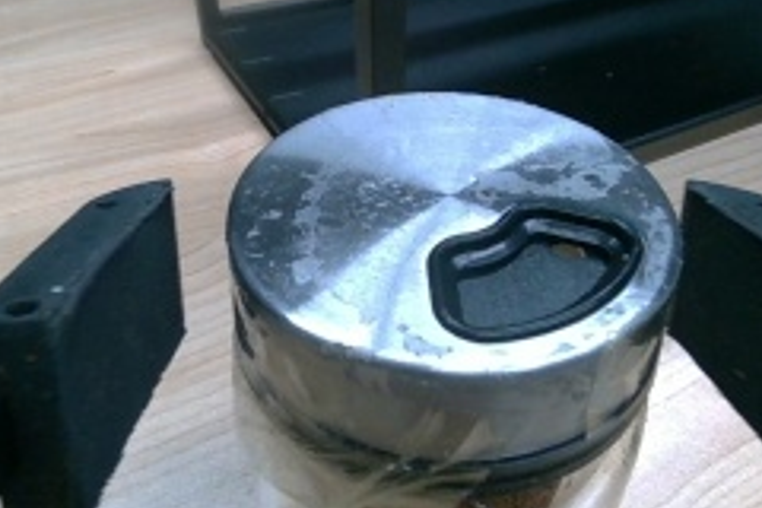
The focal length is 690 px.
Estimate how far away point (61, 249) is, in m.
0.078
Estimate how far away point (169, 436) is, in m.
0.174
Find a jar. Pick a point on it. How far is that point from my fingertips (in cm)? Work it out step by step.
Where the fingertips would meet: pixel (414, 230), depth ≈ 11.4 cm
Jar: pixel (452, 233), depth ≈ 8.2 cm
Forward = object depth - fingertip depth = 8.2 - 11.4 = -3.2 cm
Right of the fingertips ≈ 0.2 cm
Down from the fingertips ≈ -0.2 cm
Total distance = sqrt(forward^2 + right^2 + down^2) = sqrt((-3.2)^2 + 0.2^2 + (-0.2)^2) = 3.2 cm
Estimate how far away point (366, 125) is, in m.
0.091
